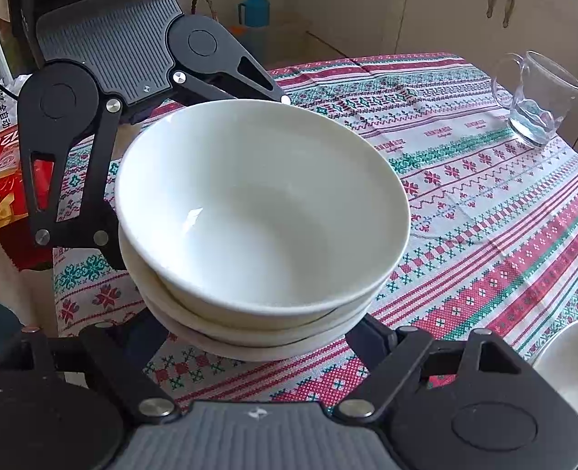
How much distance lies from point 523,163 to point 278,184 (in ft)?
1.00

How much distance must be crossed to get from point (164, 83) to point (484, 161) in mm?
294

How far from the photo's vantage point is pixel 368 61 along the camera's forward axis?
403mm

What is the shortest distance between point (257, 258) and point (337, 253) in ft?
0.11

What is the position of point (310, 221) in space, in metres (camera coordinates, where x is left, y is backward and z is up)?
(-0.009, -0.148, 0.006)

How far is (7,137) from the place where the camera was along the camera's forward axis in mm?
487

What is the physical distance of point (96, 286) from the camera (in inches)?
7.24

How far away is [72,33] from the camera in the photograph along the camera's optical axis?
118 mm

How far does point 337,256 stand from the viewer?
0.442ft

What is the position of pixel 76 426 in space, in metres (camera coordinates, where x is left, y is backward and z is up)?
(0.037, -0.044, -0.034)

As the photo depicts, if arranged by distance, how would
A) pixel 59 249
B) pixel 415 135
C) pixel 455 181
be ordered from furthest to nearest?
pixel 415 135
pixel 455 181
pixel 59 249

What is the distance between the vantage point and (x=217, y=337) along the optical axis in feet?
0.30

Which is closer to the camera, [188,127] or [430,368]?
[430,368]

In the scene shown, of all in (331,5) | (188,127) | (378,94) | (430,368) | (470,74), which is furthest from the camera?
(331,5)

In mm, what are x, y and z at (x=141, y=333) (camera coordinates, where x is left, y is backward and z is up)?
(47, -100, -32)

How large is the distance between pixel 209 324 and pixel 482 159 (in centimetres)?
31.3

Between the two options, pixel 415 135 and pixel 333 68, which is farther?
pixel 333 68

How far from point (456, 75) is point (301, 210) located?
41.4 centimetres

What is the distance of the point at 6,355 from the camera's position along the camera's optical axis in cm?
5.9

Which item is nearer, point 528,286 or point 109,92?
point 109,92

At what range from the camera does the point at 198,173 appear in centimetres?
13.7

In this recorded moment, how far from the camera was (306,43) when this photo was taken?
5.204 ft

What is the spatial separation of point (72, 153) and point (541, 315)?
410mm
